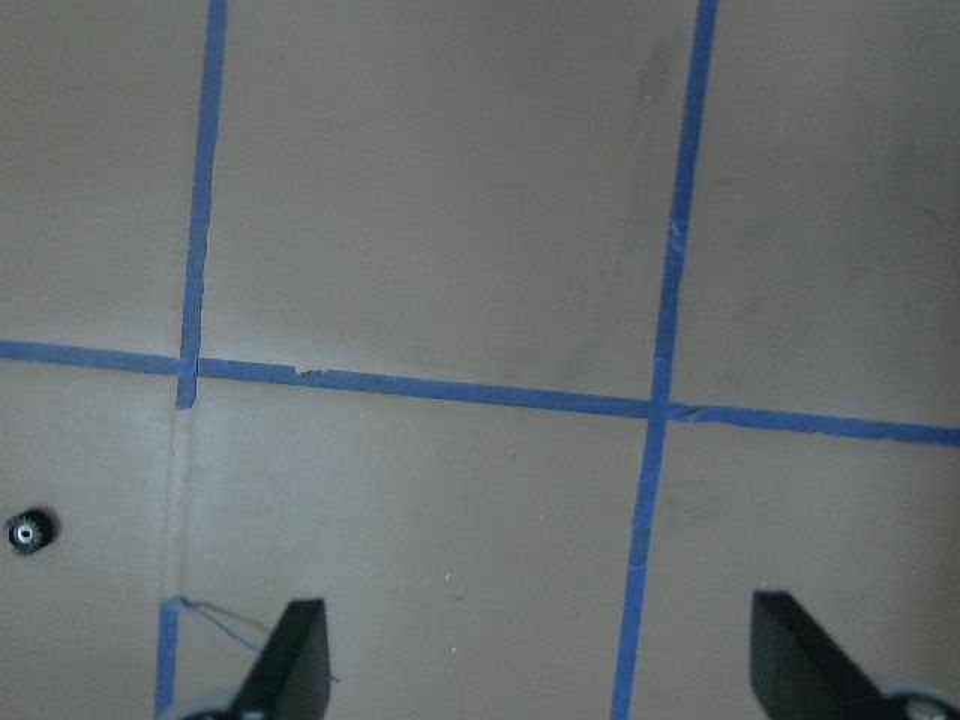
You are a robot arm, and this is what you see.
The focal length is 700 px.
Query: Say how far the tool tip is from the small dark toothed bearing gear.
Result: I estimate 321 mm.
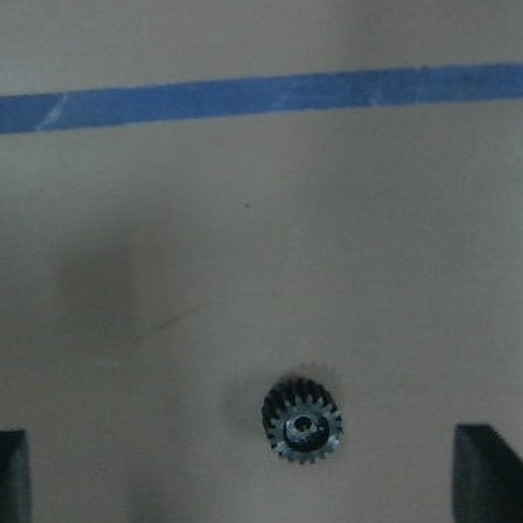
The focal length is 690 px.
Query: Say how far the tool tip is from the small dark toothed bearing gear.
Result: I estimate 46 mm.
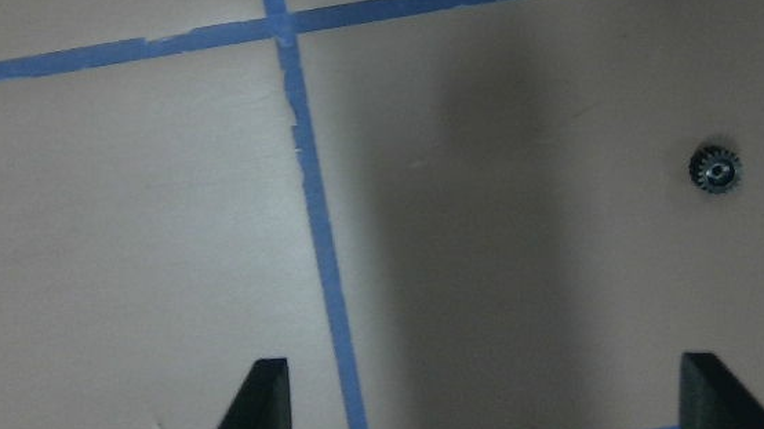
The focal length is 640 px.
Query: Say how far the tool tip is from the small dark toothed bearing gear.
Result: I estimate 192 mm.
